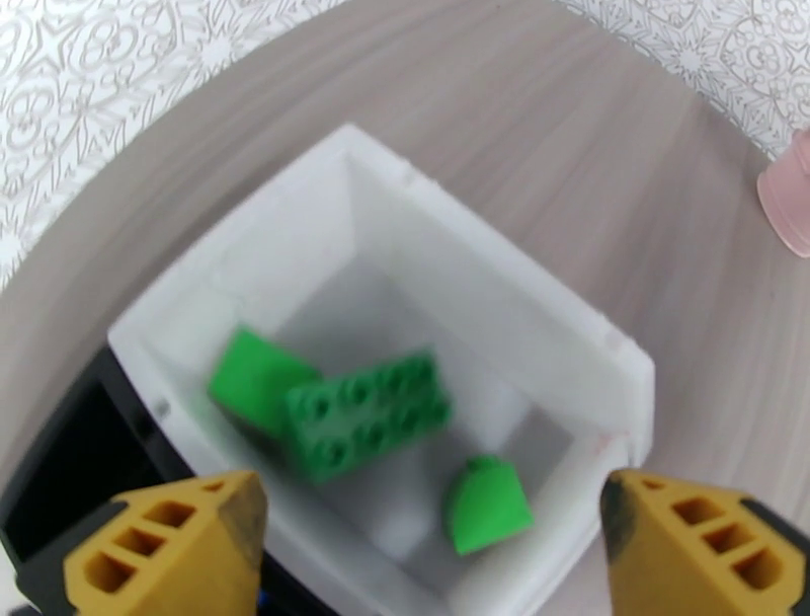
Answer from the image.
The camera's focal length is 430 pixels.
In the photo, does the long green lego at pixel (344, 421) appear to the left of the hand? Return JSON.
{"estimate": true}
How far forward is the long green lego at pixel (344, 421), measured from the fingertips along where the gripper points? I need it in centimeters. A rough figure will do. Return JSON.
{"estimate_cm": 5}
